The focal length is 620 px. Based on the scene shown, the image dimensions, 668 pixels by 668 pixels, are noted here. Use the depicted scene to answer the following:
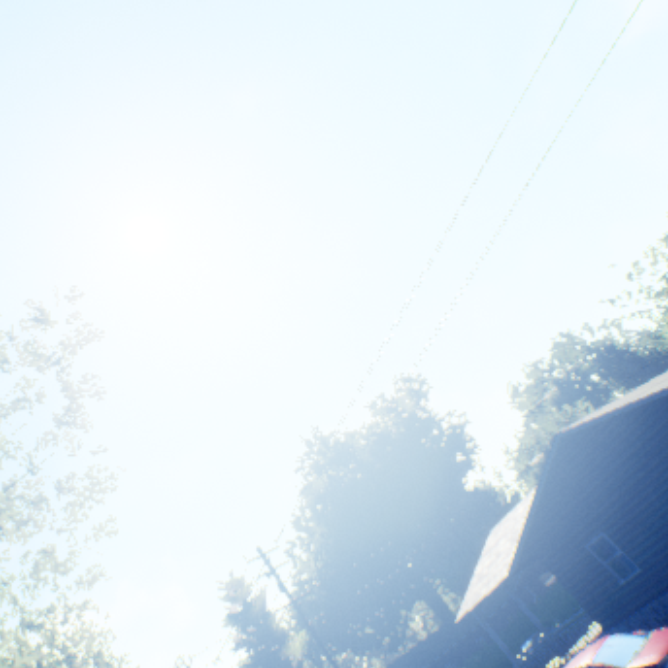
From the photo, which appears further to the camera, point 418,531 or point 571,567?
point 418,531

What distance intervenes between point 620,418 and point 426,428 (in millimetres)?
55310

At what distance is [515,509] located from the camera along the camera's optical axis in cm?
3169

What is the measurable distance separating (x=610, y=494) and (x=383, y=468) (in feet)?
178

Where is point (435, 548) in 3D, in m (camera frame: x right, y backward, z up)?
(10.85, -73.55, -24.76)

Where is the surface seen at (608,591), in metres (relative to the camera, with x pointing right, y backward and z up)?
(9.49, -23.97, -9.27)

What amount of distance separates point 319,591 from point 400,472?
16.8 m

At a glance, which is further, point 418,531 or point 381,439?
point 381,439

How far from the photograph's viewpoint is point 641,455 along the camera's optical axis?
2215 centimetres

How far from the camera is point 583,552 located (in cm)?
2434

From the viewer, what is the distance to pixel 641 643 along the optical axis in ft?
54.7

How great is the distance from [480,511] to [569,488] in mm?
49745

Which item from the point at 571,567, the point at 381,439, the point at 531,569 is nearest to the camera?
the point at 571,567

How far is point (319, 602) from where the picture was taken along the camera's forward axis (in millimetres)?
70758

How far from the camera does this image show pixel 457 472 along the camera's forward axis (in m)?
74.3

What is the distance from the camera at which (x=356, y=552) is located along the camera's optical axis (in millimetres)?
72433

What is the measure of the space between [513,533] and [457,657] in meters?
40.5

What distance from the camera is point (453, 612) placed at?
261ft

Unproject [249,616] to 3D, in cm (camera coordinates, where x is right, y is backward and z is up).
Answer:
(-1001, -6908, -3200)

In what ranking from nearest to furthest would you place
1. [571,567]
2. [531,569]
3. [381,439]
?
1. [571,567]
2. [531,569]
3. [381,439]

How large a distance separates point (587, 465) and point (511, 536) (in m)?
7.26

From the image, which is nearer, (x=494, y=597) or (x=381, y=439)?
(x=494, y=597)

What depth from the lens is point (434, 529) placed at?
70468 millimetres
